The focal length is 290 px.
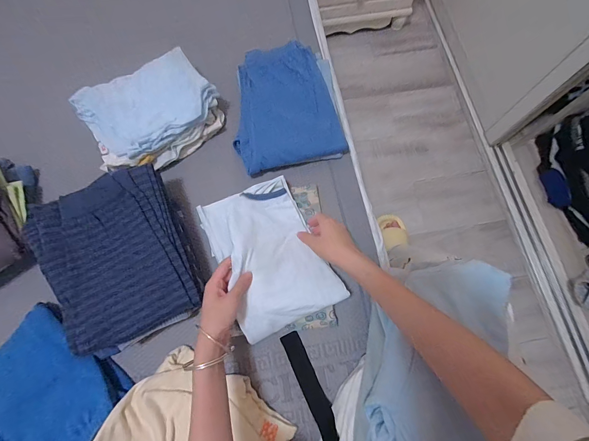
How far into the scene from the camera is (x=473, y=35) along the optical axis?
3.861 feet

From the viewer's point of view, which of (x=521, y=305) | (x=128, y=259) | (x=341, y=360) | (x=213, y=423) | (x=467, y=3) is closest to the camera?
(x=213, y=423)

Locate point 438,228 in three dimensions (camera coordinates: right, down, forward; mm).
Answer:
(519, 29, 1061)

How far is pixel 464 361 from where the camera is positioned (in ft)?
0.936

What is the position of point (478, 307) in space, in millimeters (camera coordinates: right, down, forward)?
(241, 114, 384)

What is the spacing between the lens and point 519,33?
40.19 inches

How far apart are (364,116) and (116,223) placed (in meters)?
0.990

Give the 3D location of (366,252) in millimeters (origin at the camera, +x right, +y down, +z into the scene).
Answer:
(135, 60, 549)

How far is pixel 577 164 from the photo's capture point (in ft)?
3.037

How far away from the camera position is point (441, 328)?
0.311m

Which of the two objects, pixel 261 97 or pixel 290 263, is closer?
pixel 290 263

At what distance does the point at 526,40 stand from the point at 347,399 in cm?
127.3

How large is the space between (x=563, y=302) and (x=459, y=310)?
34.37 inches

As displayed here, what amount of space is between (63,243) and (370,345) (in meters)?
0.486

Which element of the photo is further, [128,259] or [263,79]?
[263,79]

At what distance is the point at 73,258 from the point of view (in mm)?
449

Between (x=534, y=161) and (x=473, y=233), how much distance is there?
344 mm

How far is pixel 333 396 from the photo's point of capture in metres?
0.486

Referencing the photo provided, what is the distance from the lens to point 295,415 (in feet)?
1.559

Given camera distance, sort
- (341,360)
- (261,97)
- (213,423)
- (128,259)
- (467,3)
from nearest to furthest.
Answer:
1. (213,423)
2. (128,259)
3. (341,360)
4. (261,97)
5. (467,3)

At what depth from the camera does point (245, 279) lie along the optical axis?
1.459 ft

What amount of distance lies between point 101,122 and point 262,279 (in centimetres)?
44.9

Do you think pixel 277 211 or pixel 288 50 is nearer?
pixel 277 211
